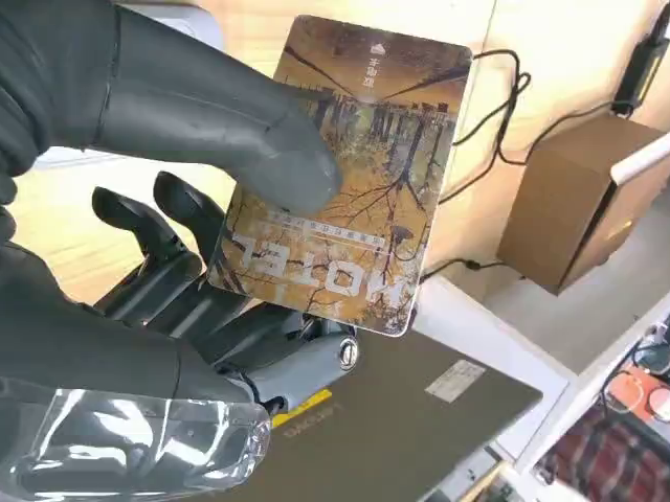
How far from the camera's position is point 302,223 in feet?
0.401

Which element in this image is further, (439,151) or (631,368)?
(631,368)

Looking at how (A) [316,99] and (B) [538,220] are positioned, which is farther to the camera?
(B) [538,220]

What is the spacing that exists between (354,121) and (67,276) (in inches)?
10.38

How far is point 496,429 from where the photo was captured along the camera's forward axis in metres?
0.358

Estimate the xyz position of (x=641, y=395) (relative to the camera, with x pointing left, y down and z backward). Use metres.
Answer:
(-0.406, 0.193, -0.603)

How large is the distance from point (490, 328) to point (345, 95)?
0.494 meters

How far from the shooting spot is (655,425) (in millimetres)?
604

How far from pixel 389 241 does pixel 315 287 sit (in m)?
0.023

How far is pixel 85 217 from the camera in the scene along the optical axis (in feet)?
0.933

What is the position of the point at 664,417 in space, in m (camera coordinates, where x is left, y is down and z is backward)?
(-0.434, 0.220, -0.599)

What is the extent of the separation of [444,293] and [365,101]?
1.695 ft

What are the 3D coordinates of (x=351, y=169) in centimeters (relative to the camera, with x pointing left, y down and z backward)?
(-0.4, -2.2, -12.1)

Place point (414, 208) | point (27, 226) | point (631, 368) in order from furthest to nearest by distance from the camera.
point (631, 368), point (27, 226), point (414, 208)

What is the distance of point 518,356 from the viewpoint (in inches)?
21.00

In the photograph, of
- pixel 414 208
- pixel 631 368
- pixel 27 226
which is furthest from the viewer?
pixel 631 368

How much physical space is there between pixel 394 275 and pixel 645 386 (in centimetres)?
65.3

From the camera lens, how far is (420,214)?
120mm

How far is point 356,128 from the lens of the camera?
0.401 ft

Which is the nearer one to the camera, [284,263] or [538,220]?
[284,263]

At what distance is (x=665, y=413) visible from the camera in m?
0.600

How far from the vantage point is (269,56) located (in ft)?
1.019

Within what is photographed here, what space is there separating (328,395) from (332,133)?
1.166ft
